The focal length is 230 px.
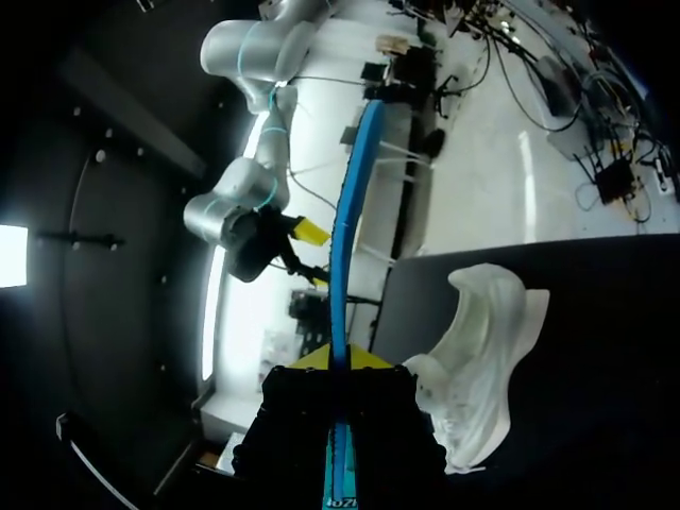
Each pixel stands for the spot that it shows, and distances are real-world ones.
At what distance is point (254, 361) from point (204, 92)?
13.475 ft

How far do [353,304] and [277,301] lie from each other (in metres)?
1.061

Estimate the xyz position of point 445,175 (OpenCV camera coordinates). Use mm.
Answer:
(1121, -909, 2094)

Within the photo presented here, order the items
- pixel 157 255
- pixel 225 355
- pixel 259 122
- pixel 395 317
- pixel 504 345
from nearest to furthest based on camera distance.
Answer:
pixel 504 345
pixel 395 317
pixel 157 255
pixel 259 122
pixel 225 355

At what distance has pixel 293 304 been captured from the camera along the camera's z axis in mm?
2739

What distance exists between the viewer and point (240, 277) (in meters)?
0.319

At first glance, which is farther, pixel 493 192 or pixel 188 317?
pixel 188 317

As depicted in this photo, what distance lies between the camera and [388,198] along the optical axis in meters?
3.122

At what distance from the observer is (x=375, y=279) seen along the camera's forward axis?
10.230ft

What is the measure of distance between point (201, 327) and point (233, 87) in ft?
12.454

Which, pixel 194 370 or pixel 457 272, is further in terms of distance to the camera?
pixel 194 370

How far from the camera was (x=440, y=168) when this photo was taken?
2239 mm

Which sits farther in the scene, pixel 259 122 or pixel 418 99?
pixel 259 122

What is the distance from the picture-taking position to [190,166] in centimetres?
214.2

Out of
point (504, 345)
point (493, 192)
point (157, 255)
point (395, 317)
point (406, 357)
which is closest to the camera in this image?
point (504, 345)

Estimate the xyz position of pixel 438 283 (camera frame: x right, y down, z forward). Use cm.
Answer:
(22.0, 5.0, 47.2)

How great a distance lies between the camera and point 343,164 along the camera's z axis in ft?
10.147

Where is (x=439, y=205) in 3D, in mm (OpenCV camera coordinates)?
(1048, -588, 2180)

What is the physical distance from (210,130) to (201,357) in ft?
11.107

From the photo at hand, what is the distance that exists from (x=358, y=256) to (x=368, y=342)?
1267 millimetres

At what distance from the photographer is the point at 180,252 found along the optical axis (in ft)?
8.892

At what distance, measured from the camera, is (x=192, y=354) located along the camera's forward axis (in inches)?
113.56

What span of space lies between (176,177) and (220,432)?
395.6 cm
